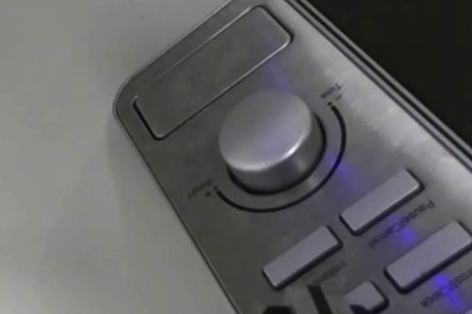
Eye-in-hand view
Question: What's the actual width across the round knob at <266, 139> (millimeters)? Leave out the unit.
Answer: 31

